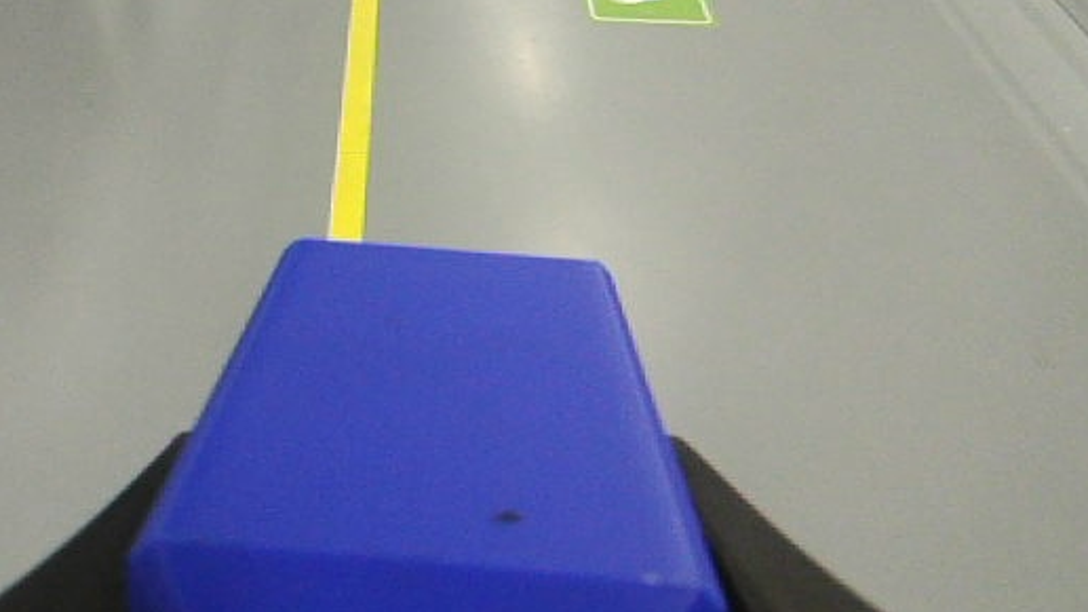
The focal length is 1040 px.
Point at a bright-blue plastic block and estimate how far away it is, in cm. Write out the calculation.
Pixel: (422, 570)
Edge pixels: (152, 515), (694, 515)
Span in the image = 694 − 152 = 542 px
Actual span ≈ 4.9 cm
Distance from the camera = focal length × actual span / span in the image = 1040 × 4.9 / 542 = 9.4 cm
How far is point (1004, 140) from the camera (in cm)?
200.8
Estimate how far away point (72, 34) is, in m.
2.10
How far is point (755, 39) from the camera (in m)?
2.25
